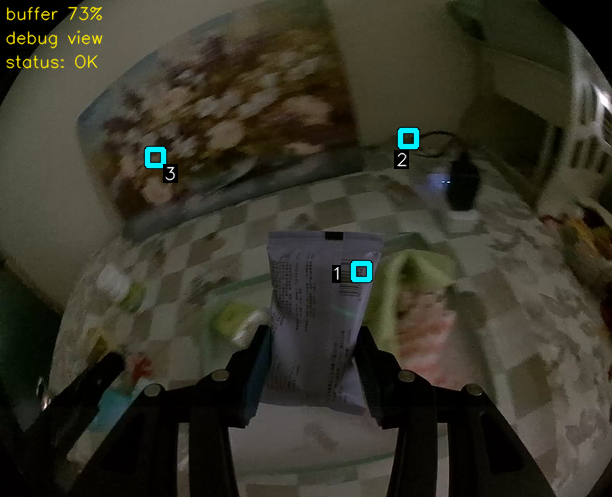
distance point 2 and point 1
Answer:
It comes to 50.5 centimetres.
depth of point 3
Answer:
Close to 37.7 centimetres.
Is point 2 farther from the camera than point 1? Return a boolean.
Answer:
true
